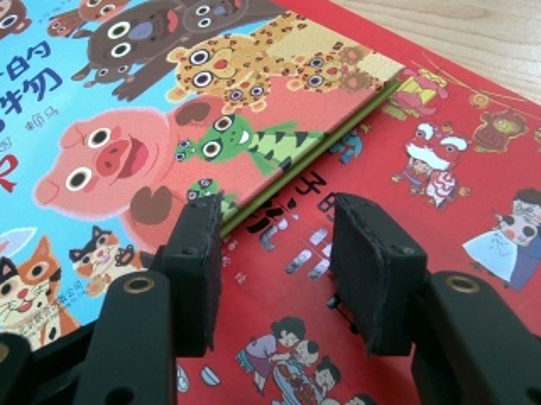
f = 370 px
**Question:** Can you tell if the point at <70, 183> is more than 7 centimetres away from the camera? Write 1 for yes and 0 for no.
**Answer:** 1

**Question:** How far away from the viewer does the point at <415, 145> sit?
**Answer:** 12.7 centimetres.

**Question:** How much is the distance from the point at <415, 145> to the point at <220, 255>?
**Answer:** 7.9 centimetres.

